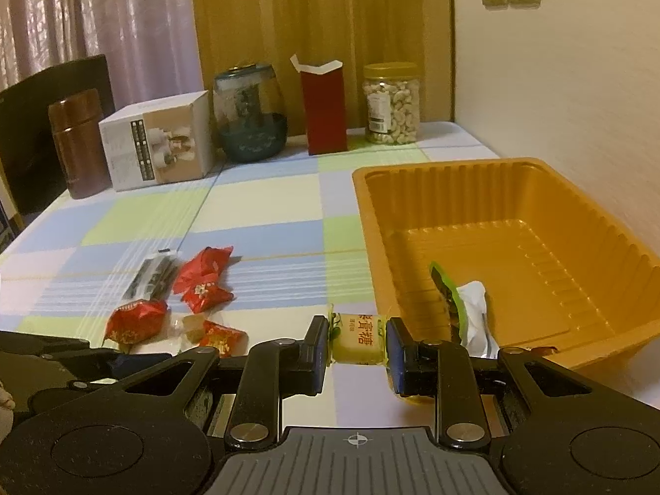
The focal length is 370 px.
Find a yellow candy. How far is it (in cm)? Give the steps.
Pixel: (358, 338)
Edge pixels: (356, 364), (359, 314)
Size in the image = √((359 − 356)² + (364 − 314)²) = 50 px
Real size ≈ 1.9 cm
Distance from the camera = focal length × real size ÷ size in the image = 370 × 1.9 ÷ 50 = 14.1 cm
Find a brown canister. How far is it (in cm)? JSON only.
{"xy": [75, 143], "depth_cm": 51.8}
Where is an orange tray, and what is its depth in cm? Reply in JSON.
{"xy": [605, 271], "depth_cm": 25.8}
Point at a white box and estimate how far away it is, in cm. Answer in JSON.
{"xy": [161, 148], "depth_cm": 54.3}
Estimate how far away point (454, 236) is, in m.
0.37
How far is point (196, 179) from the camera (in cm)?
58.2
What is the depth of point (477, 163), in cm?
37.4
